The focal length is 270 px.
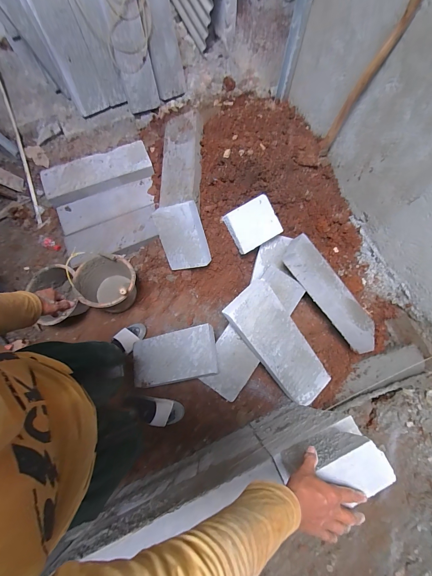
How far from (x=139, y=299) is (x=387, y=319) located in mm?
1306

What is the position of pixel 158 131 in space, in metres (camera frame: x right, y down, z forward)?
(-0.374, -1.019, 1.769)

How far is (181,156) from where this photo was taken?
4.396ft

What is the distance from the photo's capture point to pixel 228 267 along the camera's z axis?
4.381 feet

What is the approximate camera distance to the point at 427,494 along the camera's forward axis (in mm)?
1115

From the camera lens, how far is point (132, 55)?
1593mm

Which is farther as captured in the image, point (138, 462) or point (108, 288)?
point (108, 288)

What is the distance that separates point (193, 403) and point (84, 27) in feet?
6.873

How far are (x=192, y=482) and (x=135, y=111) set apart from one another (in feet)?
6.906

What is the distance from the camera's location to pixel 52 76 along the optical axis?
1.721m

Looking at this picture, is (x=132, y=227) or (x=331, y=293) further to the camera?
(x=132, y=227)

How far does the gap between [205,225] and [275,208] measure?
14.39 inches

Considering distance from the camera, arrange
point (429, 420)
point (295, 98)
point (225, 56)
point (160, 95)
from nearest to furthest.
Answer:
point (429, 420), point (295, 98), point (160, 95), point (225, 56)

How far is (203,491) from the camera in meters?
0.662

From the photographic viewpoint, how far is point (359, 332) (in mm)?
1205

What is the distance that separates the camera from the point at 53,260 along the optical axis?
1.533m

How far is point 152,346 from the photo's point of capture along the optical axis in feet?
3.861

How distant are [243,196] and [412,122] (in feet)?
2.242

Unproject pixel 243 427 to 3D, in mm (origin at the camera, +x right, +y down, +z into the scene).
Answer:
(121, 603, 1178)

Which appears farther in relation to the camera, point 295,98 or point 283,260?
point 295,98

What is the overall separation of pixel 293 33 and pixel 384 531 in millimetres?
2233

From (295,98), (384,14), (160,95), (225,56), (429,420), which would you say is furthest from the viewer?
(225,56)

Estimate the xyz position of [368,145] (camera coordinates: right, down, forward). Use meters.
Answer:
(0.677, -0.633, 1.208)
